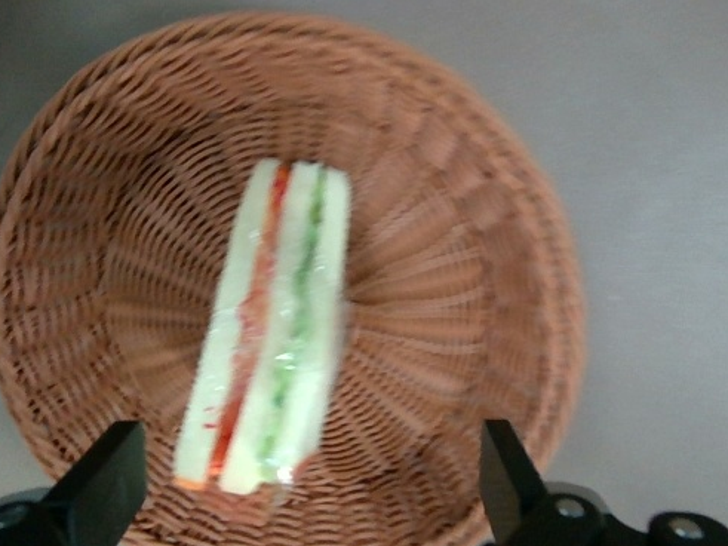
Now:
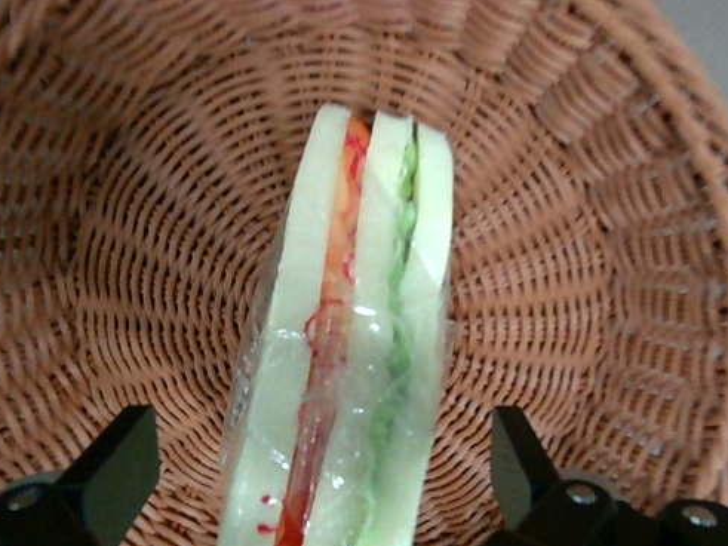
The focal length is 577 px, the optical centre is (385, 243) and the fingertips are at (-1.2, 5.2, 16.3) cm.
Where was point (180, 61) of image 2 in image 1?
[164, 135]
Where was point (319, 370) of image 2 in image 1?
[247, 333]
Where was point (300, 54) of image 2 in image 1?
[246, 123]
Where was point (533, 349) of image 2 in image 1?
[434, 323]
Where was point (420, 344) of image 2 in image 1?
[315, 317]
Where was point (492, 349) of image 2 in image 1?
[402, 325]
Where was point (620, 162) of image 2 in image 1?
[474, 183]
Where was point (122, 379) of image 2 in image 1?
[141, 364]
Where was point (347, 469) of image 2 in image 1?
[263, 390]
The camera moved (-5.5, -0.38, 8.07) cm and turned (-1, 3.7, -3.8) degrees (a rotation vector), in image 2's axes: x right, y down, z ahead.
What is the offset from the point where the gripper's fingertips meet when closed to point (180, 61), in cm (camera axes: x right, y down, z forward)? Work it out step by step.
Same point in image 1: (164, 135)
Lens distortion: small
Without the rotation = (164, 135) rotated by (1, -3.7, 3.8) degrees = (128, 105)
Disparity in x = 128 − 180 = -52 px
Pixels from centre = 128 − 385 = -257 px
Depth = (focal length × move right − pixels from centre × move ahead) / disparity = (577 × (-5.5) − (-257) × 8.07) / (-52) = (-3173.5 − (-2073.99)) / (-52) = -1099.51 / (-52) = 21.1 cm
Right of the camera = (x − centre x) × depth / focal length = (180 − 385) × 21.1 / 577 = -7.5 cm
Down from the camera = (y − centre y) × depth / focal length = (61 − 243) × 21.1 / 577 = -6.7 cm
From the fingertips = (right, down, depth) − fingertips = (-7.5, -6.7, 21.1) − (-1.2, 5.2, 16.3) = (-6.3, -11.9, 4.8) cm
Between the fingers? no
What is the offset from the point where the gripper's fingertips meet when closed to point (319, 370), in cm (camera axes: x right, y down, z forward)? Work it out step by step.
Same point in image 1: (247, 333)
Lens distortion: small
Without the rotation = (247, 333) rotated by (1, -3.7, 3.8) degrees = (202, 314)
Disparity in x = 202 − 319 = -117 px
Pixels from centre = 202 − 385 = -183 px
Depth = (focal length × move right − pixels from centre × move ahead) / disparity = (577 × (-5.5) − (-183) × 8.07) / (-117) = (-3173.5 − (-1476.81)) / (-117) = -1696.69 / (-117) = 14.5 cm
Right of the camera = (x − centre x) × depth / focal length = (319 − 385) × 14.5 / 577 = -1.7 cm
Down from the camera = (y − centre y) × depth / focal length = (370 − 243) × 14.5 / 577 = 3.2 cm
From the fingertips = (right, down, depth) − fingertips = (-1.7, 3.2, 14.5) − (-1.2, 5.2, 16.3) = (-0.5, -2.0, -1.8) cm
Between the fingers? no
